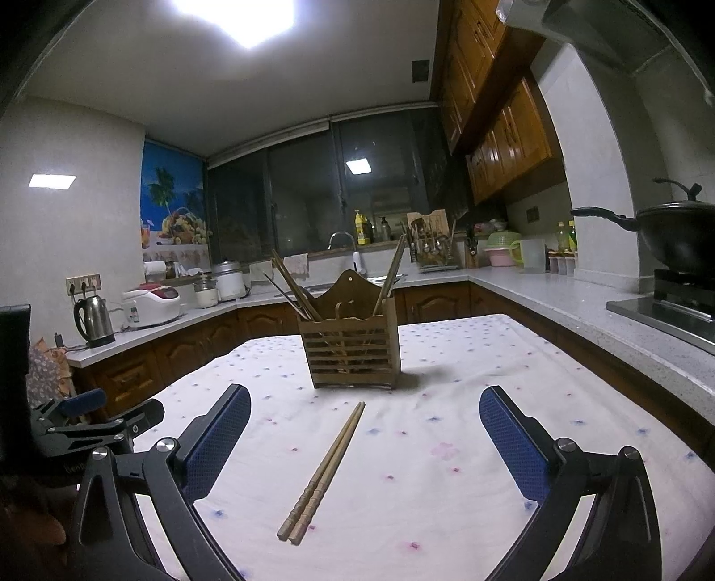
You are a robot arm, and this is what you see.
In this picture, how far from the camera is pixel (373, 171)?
205.2 cm
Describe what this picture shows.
An open gripper with blue pads faces a pair of chopsticks and a slatted holder on a white patterned tablecloth, with kitchen counters and cabinets around them.
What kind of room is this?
It is a kitchen with wooden cabinets and light countertops.
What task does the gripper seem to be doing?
It seems to be about to pick up the chopsticks, perhaps to put them in the holder.
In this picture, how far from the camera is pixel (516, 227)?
175.6 cm
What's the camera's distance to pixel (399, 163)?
200.5 cm
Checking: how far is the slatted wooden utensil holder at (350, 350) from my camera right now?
41.4 cm
